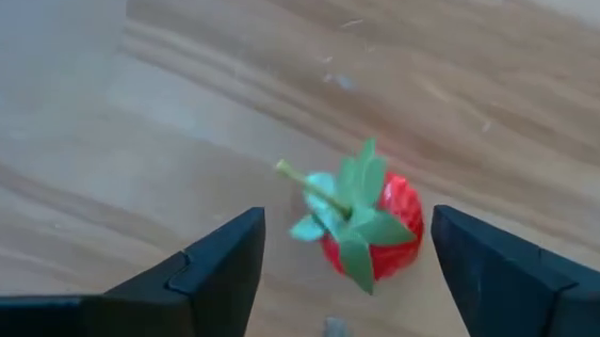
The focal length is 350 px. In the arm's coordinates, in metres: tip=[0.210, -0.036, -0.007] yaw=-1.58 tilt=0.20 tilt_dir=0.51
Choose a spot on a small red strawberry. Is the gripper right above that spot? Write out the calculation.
Small red strawberry: pixel (363, 222)
Spot straight below the gripper: (355, 217)
Error right in the image: about 0.003 m
Error up in the image: about 0.001 m
Image right, in the arm's axes = (cos(yaw), sin(yaw)) = (cos(-1.58), sin(-1.58)) = (-0.009, -1.000)
Image up, in the arm's axes = (-sin(yaw), cos(yaw)) = (1.000, -0.009)
Move = error right * image right + error up * image up = 0.003 * (-0.009, -1.000) + 0.001 * (1.000, -0.009) = (0.001, -0.003) m
Target = tip + move = (0.210, -0.036) + (0.001, -0.003) = (0.211, -0.039) m
Length of the move = sqrt(0.001^2 + (-0.003)^2) = 0.003 m
Lined up (within 0.02 m)? 0.003 < 0.02, so yes
